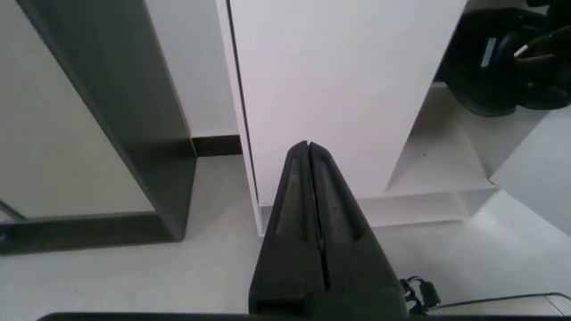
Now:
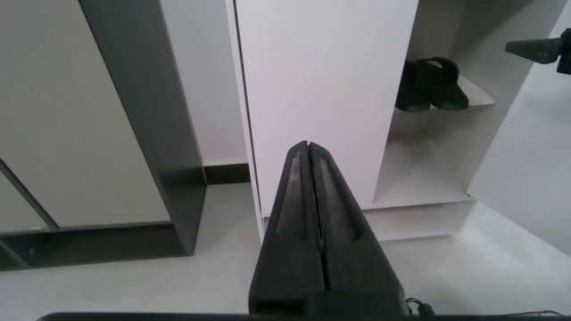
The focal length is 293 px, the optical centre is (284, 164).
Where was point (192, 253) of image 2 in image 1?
[182, 238]
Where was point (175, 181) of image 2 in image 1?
[157, 165]
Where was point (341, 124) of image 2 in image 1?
[359, 110]
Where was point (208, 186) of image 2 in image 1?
[198, 159]
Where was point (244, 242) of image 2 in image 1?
[239, 226]
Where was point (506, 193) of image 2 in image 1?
[540, 188]
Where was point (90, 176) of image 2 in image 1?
[50, 167]
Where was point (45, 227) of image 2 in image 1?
[10, 219]
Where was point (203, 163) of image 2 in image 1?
[191, 135]
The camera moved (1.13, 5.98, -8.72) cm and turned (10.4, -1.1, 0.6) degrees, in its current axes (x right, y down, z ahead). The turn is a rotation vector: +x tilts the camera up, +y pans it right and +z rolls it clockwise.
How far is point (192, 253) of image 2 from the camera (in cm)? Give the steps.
Match in image 1: (182, 238)
Lens distortion: small
With the camera's turn undone = (182, 238) rotated by (-10.4, 1.1, -0.6) degrees = (183, 298)
Disparity in y = 298 - 253 = 45 px
Pixels from centre = 298 - 164 = 134 px
Depth = (focal length * move down - pixels from centre * move ahead) / disparity = (293 * 5.98 - 134 * (-8.72)) / 45 = (1752.14 - (-1168.48)) / 45 = 2920.62 / 45 = 64.9 cm
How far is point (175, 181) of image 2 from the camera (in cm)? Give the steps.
Match in image 1: (157, 165)
Lens distortion: small
With the camera's turn undone = (157, 165) rotated by (-10.4, 1.1, -0.6) degrees = (162, 220)
Disparity in y = 220 - 181 = 39 px
Pixels from centre = 220 - 164 = 56 px
Depth = (focal length * move down - pixels from centre * move ahead) / disparity = (293 * 5.98 - 56 * (-8.72)) / 39 = (1752.14 - (-488.32)) / 39 = 2240.46 / 39 = 57.4 cm
